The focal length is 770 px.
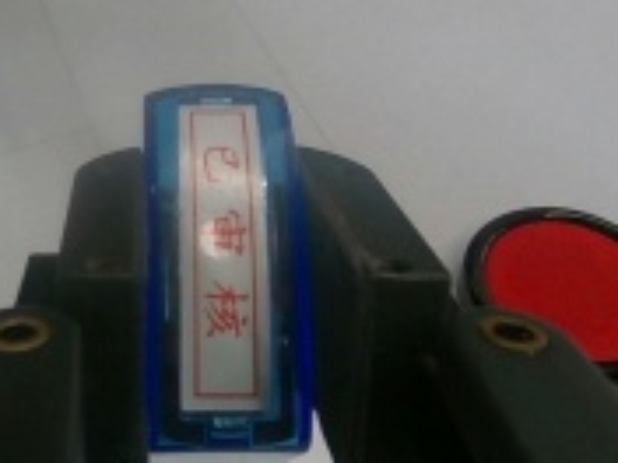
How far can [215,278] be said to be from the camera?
0.092 meters

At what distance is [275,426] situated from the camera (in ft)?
0.303

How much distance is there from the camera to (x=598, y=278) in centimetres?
28.5

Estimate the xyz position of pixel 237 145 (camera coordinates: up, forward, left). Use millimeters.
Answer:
(11, 101, 10)

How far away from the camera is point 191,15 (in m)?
0.375

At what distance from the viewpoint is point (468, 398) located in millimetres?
71

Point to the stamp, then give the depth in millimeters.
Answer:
[226,226], 94 millimeters

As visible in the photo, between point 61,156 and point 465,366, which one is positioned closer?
point 465,366

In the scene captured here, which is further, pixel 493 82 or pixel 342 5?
pixel 342 5

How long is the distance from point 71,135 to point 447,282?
0.274 meters

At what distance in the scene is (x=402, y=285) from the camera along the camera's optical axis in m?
0.078

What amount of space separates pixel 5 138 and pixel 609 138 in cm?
25.6

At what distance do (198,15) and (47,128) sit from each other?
0.102 m

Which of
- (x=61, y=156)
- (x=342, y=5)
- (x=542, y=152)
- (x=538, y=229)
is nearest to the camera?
(x=538, y=229)

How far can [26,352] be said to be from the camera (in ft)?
0.216

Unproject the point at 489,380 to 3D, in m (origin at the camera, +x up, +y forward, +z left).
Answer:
(-0.012, 0.070, -0.015)

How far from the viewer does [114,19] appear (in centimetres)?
37.1

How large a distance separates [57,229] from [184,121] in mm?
206
